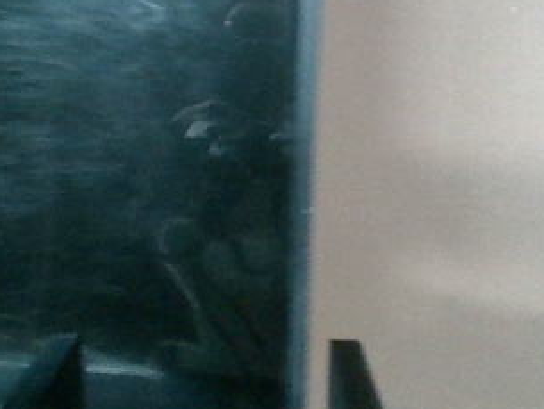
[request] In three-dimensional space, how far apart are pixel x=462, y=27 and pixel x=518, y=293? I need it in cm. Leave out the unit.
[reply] 9.8
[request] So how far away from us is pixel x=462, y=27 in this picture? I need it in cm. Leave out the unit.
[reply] 23.6
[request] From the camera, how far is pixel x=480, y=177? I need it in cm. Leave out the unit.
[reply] 24.8
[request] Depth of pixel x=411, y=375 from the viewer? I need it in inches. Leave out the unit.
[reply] 10.6
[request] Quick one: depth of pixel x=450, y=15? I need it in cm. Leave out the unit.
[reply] 23.6
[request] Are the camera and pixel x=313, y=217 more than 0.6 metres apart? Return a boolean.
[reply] False
